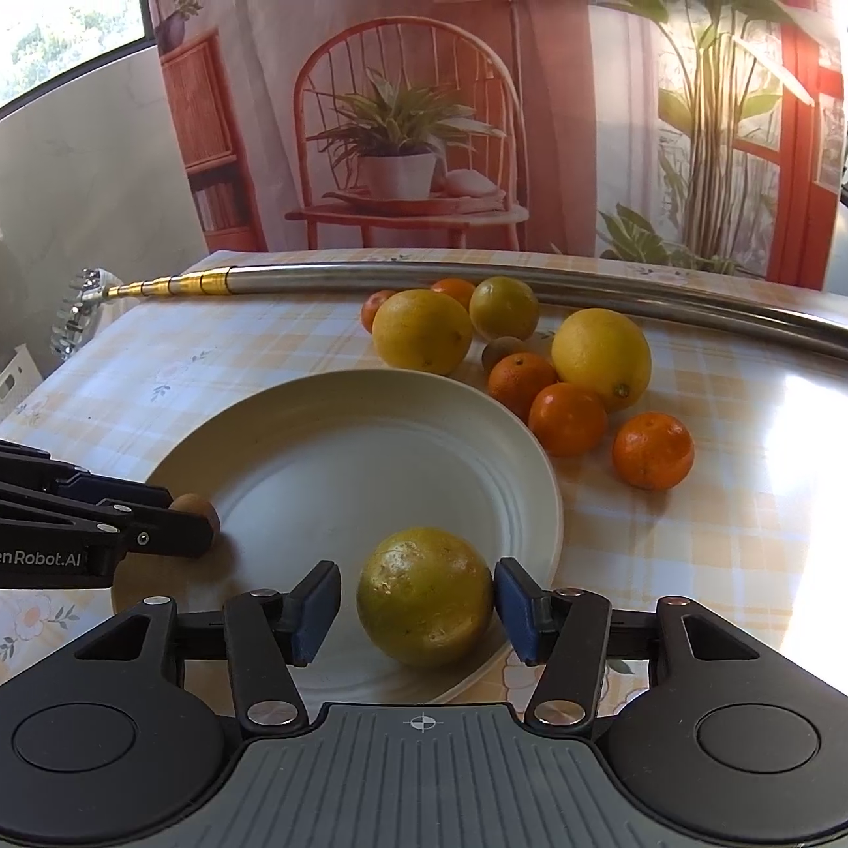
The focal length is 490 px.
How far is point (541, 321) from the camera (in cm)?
34.6
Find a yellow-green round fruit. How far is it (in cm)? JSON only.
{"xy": [426, 590], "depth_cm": 12.4}
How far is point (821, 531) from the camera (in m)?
0.178
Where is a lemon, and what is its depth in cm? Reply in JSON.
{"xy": [601, 351], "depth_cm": 23.0}
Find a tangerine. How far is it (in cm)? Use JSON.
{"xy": [651, 451], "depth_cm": 20.1}
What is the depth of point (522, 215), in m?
0.707
